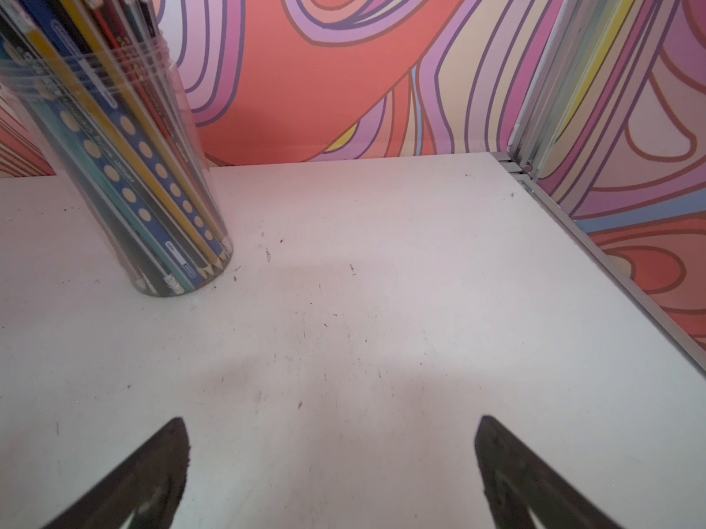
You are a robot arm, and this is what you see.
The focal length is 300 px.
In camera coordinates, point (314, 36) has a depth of 32.9 cm.
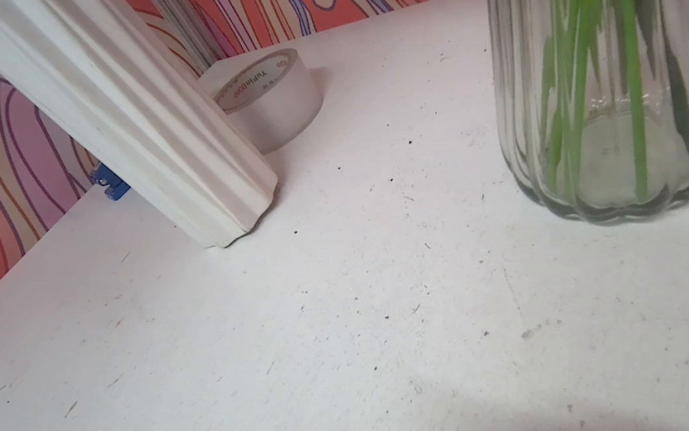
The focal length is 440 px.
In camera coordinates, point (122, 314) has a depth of 36.0 cm.
